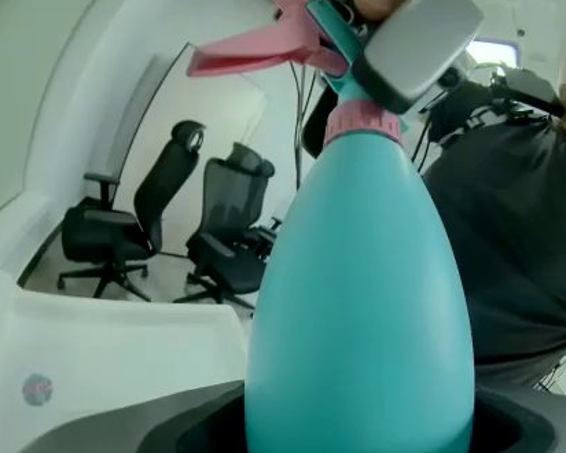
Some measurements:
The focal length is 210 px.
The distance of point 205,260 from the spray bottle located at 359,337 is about 1.364m.
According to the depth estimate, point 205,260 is 1.307m from the camera.
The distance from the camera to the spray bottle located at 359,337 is 0.048m.
